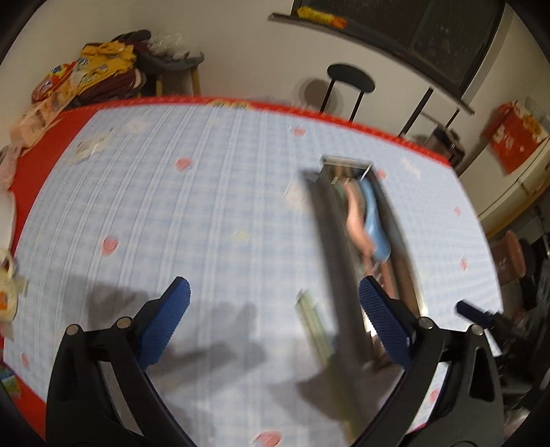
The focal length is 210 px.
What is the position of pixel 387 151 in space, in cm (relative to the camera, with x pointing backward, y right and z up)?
(-42.9, 26.4, 16.4)

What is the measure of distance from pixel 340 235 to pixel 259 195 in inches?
4.69

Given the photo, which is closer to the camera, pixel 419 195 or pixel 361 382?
pixel 361 382

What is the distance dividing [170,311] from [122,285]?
16.0 centimetres

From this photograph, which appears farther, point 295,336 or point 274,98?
point 274,98

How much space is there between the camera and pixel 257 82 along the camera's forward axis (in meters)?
0.977

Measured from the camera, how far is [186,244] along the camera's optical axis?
0.749 feet

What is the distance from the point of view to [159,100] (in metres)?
0.375

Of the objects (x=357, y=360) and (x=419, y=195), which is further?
(x=419, y=195)

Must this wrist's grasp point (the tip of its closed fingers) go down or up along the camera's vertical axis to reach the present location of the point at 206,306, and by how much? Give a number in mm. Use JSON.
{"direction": "down", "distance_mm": 54}

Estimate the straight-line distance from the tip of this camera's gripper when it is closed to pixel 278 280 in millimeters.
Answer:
104

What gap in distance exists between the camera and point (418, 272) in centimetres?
27.0

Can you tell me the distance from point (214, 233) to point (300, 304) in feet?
0.418

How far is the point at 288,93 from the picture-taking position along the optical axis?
1051 mm

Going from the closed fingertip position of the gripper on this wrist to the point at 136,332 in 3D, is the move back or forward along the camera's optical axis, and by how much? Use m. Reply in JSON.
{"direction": "back", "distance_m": 0.071}

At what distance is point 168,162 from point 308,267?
0.252m

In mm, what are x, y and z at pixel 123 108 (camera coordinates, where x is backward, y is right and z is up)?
(-346, -354, 263)

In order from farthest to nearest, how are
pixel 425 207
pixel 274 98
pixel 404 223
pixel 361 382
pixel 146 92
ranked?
pixel 274 98 → pixel 146 92 → pixel 425 207 → pixel 404 223 → pixel 361 382

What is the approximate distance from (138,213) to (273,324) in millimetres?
215

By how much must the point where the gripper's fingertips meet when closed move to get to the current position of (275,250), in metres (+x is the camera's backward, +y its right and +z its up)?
(-0.117, 0.001, -0.001)

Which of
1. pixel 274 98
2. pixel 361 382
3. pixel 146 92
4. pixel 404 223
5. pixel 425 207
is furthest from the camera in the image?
pixel 274 98

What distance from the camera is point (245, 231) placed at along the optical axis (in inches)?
9.93

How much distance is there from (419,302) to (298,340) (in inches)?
6.18

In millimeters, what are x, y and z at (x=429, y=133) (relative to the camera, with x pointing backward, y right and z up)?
(-1186, 1171, 657)

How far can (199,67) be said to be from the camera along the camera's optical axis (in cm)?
85.9

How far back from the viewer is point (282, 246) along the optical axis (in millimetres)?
252

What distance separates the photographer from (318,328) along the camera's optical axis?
203 millimetres
